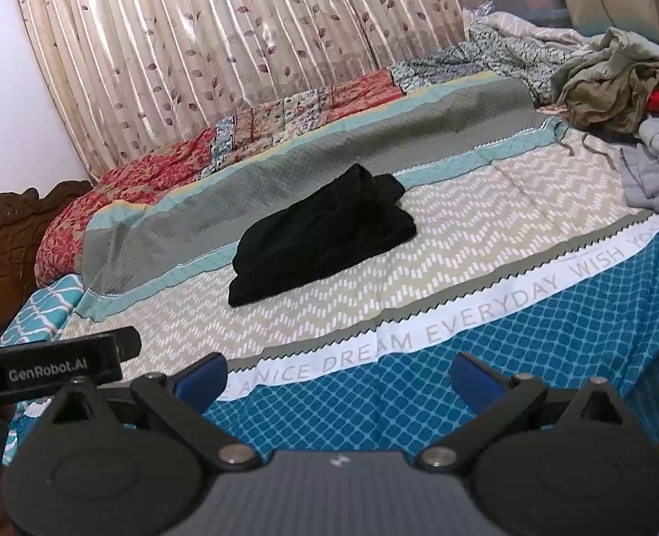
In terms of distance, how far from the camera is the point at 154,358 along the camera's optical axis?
46.3 centimetres

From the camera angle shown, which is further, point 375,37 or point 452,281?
point 375,37

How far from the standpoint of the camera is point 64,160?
49.02 inches

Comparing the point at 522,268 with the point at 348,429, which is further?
the point at 522,268

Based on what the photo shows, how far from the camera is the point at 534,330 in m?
0.24

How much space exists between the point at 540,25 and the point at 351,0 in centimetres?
78.6

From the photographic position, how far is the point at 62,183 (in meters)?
1.18

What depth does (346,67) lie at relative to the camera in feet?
4.26

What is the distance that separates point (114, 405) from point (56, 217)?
53.99 inches

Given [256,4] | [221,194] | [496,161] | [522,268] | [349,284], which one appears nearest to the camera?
[522,268]

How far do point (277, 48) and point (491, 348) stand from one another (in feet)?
4.69

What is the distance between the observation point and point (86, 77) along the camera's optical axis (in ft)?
3.83

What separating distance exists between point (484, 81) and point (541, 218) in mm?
523

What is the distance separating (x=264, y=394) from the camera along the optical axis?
0.32 metres

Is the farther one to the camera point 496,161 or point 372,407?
point 496,161

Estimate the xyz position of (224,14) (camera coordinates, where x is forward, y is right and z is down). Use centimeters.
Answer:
(110.4, -44.5, -106.0)

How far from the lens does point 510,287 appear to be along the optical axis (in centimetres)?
29.2

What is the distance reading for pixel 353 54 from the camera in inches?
49.72

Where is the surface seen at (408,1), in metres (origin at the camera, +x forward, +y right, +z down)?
(1.116, 0.331, -1.143)

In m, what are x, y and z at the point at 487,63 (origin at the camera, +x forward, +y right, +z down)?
(0.844, 0.484, -0.634)

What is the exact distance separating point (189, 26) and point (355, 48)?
72.8cm

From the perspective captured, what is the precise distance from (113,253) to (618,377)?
42.64 inches

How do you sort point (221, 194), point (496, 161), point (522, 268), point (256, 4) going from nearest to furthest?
point (522, 268)
point (496, 161)
point (221, 194)
point (256, 4)
